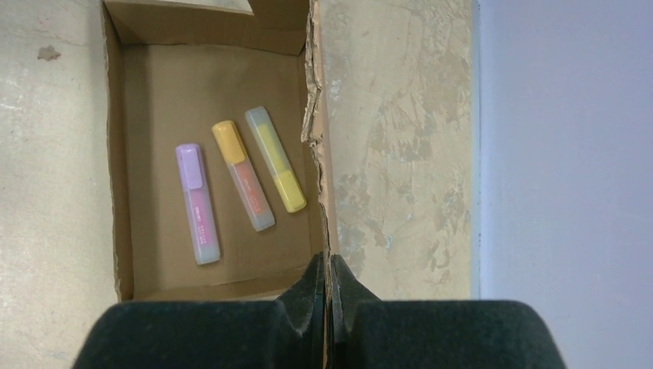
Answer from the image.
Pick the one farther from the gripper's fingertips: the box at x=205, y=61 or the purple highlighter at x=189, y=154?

The box.

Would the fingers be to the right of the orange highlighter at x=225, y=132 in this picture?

Yes.

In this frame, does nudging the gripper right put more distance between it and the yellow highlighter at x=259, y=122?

Yes.

